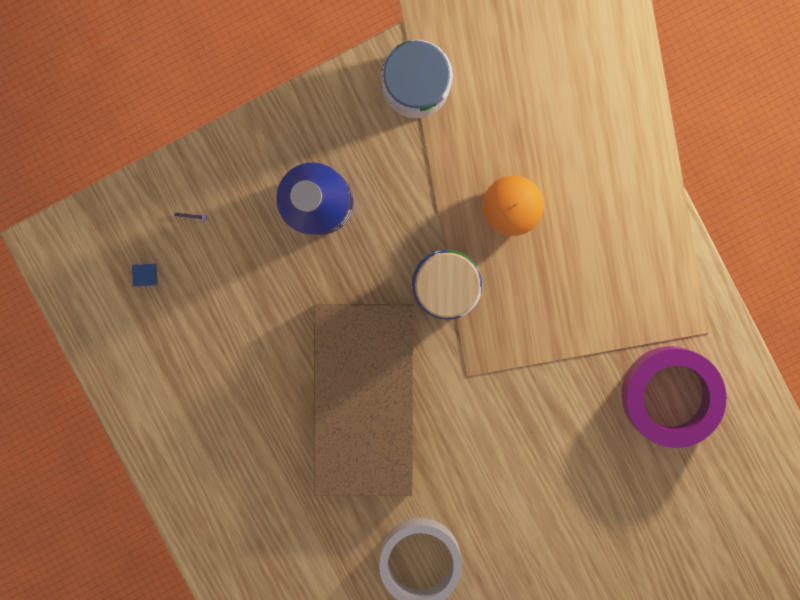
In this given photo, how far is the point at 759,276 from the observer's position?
2.59 m

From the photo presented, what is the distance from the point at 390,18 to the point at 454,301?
92.4cm

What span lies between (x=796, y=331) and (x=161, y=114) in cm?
108.3

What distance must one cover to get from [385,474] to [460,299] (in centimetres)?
23.2

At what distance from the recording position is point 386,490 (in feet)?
6.07

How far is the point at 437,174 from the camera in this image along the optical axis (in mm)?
1869

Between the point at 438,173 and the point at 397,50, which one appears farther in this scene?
the point at 438,173

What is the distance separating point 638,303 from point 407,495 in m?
0.35

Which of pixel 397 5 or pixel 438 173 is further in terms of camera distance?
pixel 397 5

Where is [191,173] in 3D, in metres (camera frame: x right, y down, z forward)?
(-0.243, -0.148, 1.872)

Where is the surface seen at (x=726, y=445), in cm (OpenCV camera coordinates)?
(38.3, 17.1, 188.3)

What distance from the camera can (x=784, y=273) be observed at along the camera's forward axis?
2.59m

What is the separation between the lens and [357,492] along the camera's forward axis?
185.2cm

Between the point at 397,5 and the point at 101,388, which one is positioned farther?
the point at 397,5

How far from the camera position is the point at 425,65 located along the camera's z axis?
1740mm

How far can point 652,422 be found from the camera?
1.83 m

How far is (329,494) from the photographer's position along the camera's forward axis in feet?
6.08

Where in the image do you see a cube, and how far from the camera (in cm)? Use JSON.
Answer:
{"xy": [144, 274], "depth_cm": 185.2}
